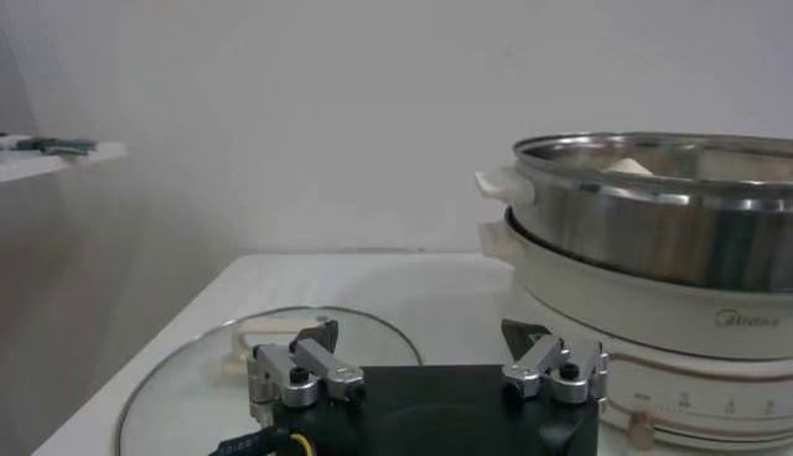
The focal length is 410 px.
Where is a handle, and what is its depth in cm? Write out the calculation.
Location: (504, 186)
Edge pixels: (477, 185), (532, 185)
Size in the image = 532 − 477 = 55 px
Physical size ≈ 4.8 cm
Distance from the camera = focal length × physical size ÷ size in the image = 410 × 4.8 ÷ 55 = 35.8 cm
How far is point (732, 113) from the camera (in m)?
0.63
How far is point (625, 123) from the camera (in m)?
0.65
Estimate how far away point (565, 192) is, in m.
0.31
